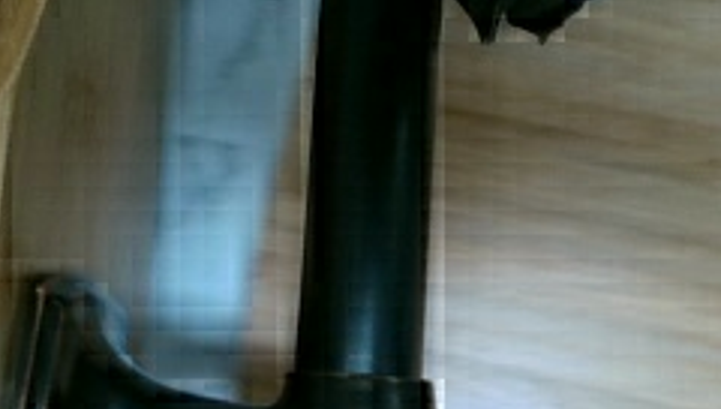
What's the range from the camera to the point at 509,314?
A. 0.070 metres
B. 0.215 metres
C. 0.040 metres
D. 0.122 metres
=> B.
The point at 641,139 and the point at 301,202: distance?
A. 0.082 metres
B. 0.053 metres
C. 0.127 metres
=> A.
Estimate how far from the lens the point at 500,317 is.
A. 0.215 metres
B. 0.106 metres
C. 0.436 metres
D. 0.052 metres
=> A.
